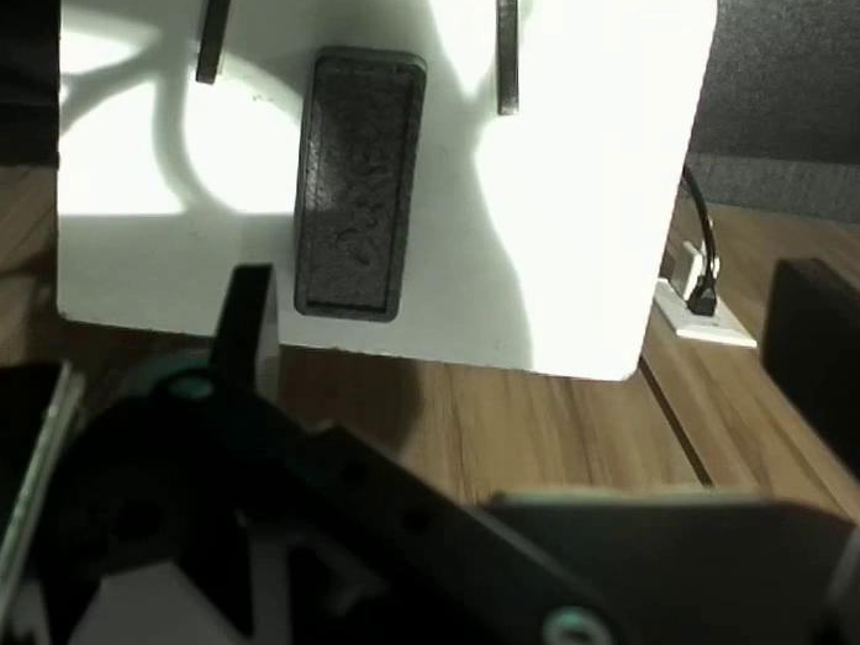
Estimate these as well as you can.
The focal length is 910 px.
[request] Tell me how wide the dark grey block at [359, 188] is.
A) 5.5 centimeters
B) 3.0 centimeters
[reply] A) 5.5 centimeters
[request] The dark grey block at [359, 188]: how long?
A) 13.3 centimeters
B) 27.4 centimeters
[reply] A) 13.3 centimeters
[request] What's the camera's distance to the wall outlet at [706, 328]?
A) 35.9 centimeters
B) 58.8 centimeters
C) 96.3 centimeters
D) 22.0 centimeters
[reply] C) 96.3 centimeters
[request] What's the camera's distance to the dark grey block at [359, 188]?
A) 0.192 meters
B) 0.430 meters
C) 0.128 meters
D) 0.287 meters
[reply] B) 0.430 meters
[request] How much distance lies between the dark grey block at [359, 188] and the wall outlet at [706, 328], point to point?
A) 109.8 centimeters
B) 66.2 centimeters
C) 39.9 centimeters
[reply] B) 66.2 centimeters
